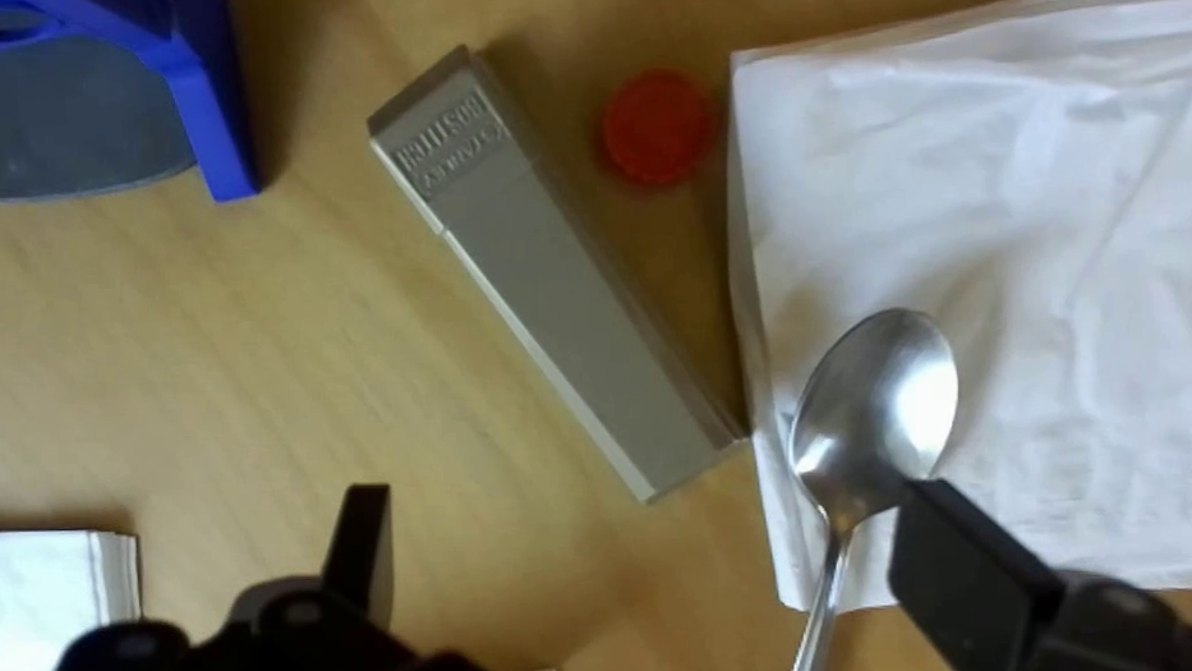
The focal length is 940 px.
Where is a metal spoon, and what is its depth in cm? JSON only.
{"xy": [868, 410], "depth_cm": 25.1}
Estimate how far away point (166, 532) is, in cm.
32.1
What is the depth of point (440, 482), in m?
0.300
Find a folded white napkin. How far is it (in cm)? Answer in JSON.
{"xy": [1054, 251], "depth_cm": 25.2}
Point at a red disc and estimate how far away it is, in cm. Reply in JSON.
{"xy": [657, 127], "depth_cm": 26.9}
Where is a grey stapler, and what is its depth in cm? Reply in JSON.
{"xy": [550, 284], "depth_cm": 23.7}
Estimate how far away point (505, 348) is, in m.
0.290
